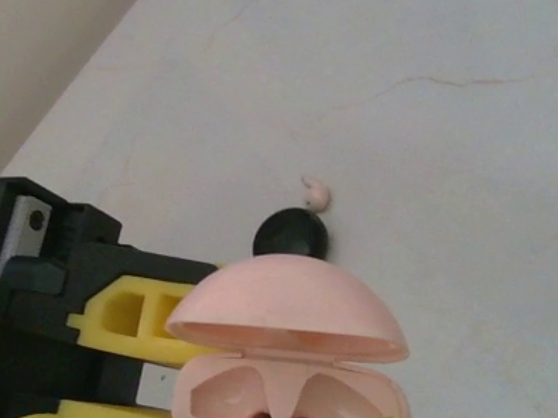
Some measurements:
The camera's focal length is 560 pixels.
Question: Estimate how far the point at (252, 93) lies from the case at (351, 400) in the physical scene.
Answer: The actual distance between the case at (351, 400) and the point at (252, 93) is close to 15.2 in.

Question: Estimate how far the point at (397, 105) lies from the point at (379, 78) in the physical scene.
Answer: The actual distance between the point at (379, 78) and the point at (397, 105) is close to 1.3 in.

Question: Estimate how far the point at (531, 178) lies from the point at (428, 376) in the physical scene.
Answer: The actual distance between the point at (428, 376) and the point at (531, 178) is close to 4.8 in.

Question: Estimate how far the point at (438, 324) lies from the point at (163, 178) in the physical scene.
Answer: The actual distance between the point at (163, 178) and the point at (438, 324) is close to 10.3 in.

